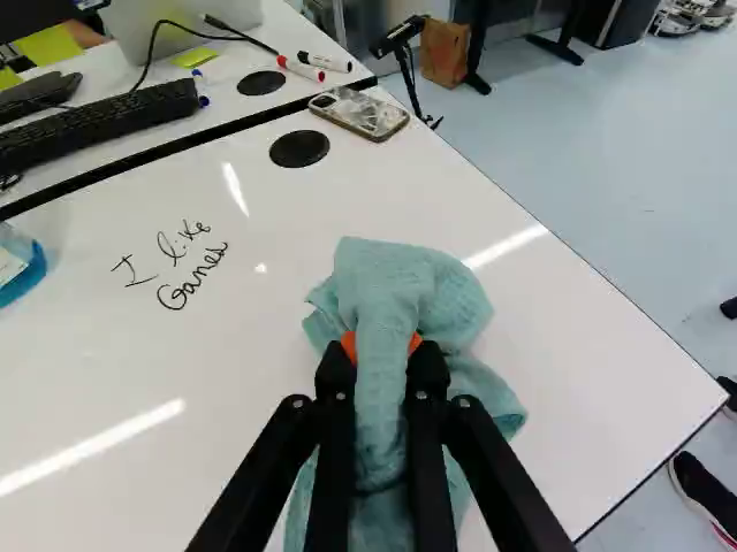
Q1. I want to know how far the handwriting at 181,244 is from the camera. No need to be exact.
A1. I'd say 322 mm.

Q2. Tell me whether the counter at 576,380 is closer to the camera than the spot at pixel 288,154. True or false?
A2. true

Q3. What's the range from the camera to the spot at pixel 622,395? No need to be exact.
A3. 220 mm, roughly.

